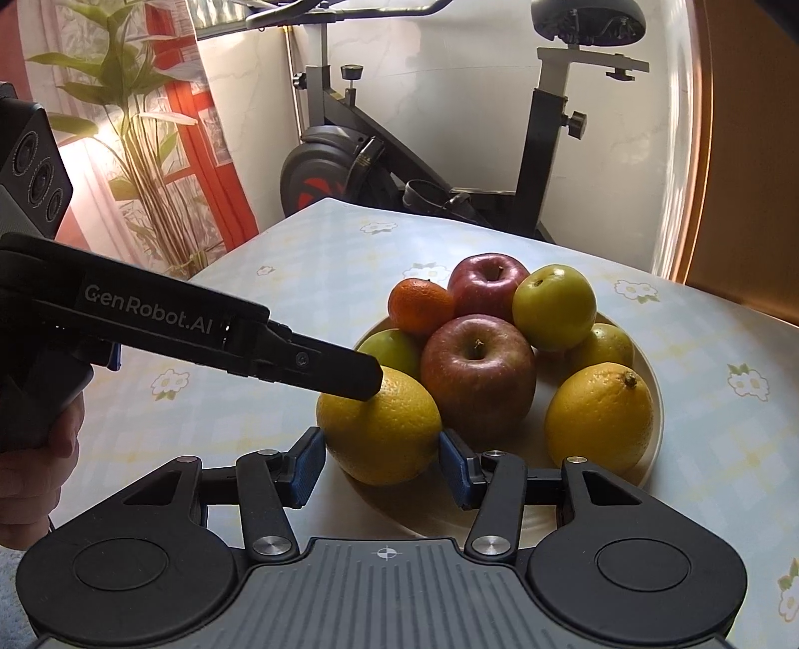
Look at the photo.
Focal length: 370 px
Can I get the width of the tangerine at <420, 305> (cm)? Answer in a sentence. The span of the tangerine at <420, 305> from edge to edge is 3.8 cm.
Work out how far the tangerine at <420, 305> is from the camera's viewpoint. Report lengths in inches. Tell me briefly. The tangerine at <420, 305> is at a depth of 8.0 in.
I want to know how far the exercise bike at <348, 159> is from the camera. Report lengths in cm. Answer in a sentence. From where the picture was taken, the exercise bike at <348, 159> is about 85.8 cm away.
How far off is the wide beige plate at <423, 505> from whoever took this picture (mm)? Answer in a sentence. The wide beige plate at <423, 505> has a depth from the camera of 167 mm.
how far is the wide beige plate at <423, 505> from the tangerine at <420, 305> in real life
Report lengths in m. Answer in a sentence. The actual distance between the tangerine at <420, 305> and the wide beige plate at <423, 505> is close to 0.106 m.
